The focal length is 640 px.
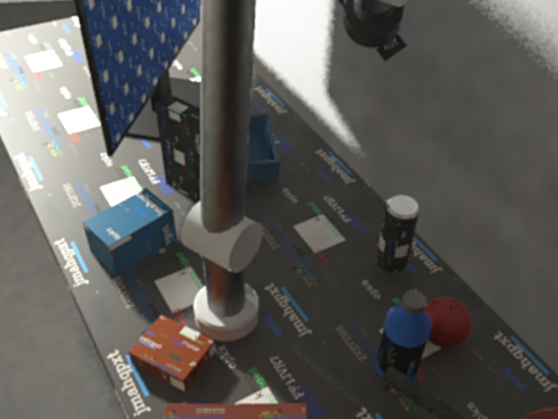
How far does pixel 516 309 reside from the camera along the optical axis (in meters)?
1.246

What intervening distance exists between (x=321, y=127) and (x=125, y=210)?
30.63 inches

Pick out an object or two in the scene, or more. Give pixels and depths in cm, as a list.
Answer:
- bottle (405, 335): 83.1 cm
- box (172, 352): 91.1 cm
- monitor (135, 13): 111.9 cm

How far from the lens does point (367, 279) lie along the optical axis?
1051 mm

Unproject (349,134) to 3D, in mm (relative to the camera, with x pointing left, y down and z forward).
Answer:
(-175, -187, 1596)

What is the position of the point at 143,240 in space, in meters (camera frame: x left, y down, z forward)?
(0.219, 0.050, 1.050)

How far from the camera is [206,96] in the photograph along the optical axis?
71.9 cm

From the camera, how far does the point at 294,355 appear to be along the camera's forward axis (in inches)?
37.08

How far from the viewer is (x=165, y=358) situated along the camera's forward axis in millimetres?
904

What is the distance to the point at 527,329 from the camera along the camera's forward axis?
1237 mm

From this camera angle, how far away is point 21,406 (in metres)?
1.881

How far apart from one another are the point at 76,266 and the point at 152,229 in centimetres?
13.8

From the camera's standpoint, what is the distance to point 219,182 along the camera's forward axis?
2.559ft

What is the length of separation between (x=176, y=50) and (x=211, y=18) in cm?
71.6
